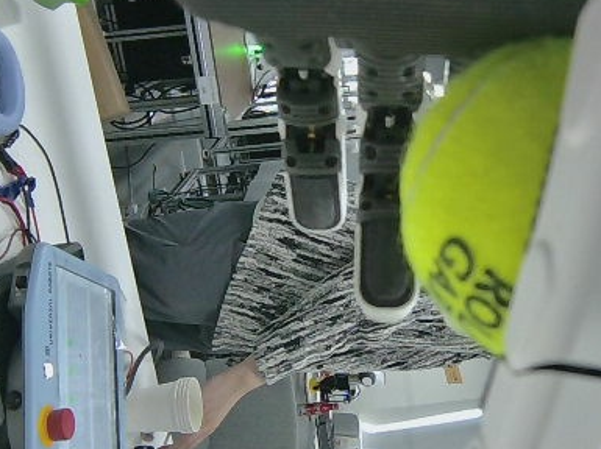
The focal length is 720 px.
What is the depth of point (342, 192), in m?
0.201
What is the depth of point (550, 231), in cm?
8.4
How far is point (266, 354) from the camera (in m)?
1.368
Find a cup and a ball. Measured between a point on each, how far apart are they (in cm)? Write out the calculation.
Cup: pixel (169, 406), depth: about 105.6 cm
Ball: pixel (475, 167), depth: about 9.5 cm
Offset in the image plane: about 42.5 cm
Depth offset = 105.6 - 9.5 = 96.1 cm
Distance = sqrt(offset in the image plane^2 + depth offset^2) = sqrt(42.5^2 + 96.1^2) = 105.1 cm
